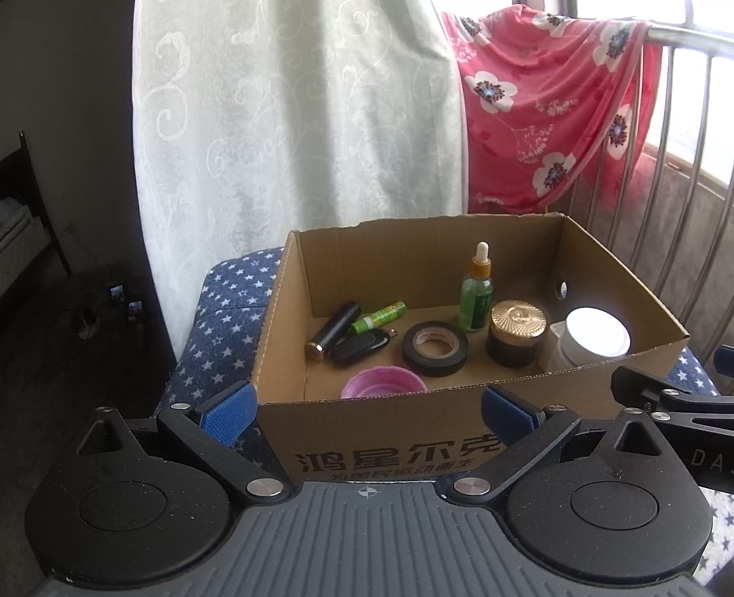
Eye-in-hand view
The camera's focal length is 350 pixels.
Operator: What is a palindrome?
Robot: It is a word or phrase that reads the same forwards and backwards, such as "level".
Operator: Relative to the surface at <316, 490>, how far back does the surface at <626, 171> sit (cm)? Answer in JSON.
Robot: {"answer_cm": 88.8}
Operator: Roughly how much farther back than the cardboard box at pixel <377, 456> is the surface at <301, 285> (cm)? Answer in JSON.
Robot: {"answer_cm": 13.9}
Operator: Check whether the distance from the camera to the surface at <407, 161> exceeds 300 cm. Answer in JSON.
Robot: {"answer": false}
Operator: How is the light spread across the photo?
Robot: The window at the upper right is very bright, while the left side of the room is dark.
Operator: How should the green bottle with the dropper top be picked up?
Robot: Gently, by its body, kept upright
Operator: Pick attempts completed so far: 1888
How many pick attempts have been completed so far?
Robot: 1888 pick attempts
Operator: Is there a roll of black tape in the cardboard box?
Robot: Yes, there is.
